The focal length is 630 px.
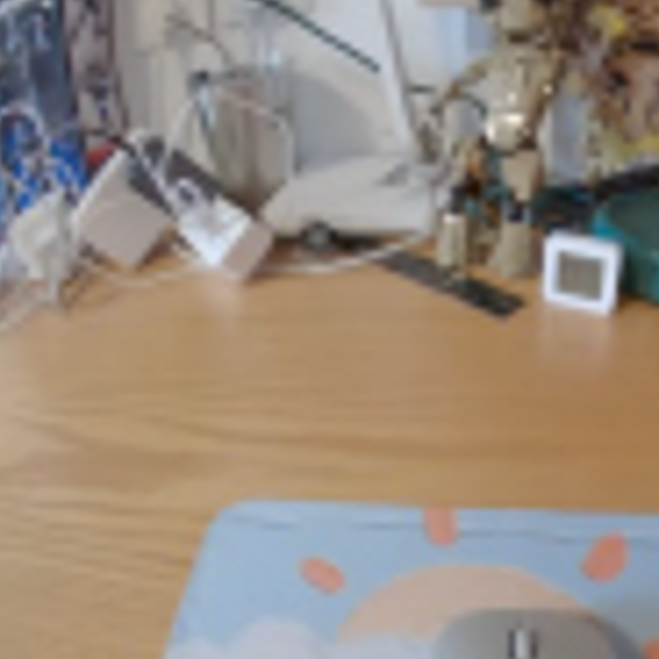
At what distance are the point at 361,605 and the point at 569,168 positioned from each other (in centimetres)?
36.2

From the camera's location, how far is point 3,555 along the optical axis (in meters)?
0.280

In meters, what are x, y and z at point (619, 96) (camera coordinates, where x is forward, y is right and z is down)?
(0.408, 0.199, -0.182)

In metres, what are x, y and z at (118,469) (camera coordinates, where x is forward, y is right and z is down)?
(0.314, -0.115, 0.067)

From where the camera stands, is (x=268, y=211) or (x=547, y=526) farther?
(x=268, y=211)

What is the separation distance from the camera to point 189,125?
0.590 metres

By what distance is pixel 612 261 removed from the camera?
12.81 inches

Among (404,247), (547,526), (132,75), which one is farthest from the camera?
(132,75)

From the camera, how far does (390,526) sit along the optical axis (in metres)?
0.246

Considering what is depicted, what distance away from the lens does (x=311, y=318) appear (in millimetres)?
394

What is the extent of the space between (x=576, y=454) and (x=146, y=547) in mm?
201

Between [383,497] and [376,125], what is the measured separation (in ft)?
1.253

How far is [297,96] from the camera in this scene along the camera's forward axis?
0.545 meters

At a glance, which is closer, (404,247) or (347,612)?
(347,612)

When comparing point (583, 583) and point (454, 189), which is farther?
point (454, 189)

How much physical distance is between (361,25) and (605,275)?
317 millimetres

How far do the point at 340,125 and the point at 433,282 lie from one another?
0.231 metres

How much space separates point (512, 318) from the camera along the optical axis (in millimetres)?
358

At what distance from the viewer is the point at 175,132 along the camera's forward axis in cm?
59.8

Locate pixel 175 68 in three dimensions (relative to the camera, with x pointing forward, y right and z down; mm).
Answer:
(557, -163, -254)

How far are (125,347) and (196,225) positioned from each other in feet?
0.328

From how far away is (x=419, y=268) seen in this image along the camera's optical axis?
414 mm

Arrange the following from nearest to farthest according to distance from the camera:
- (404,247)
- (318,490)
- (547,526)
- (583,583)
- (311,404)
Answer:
1. (583,583)
2. (547,526)
3. (318,490)
4. (311,404)
5. (404,247)
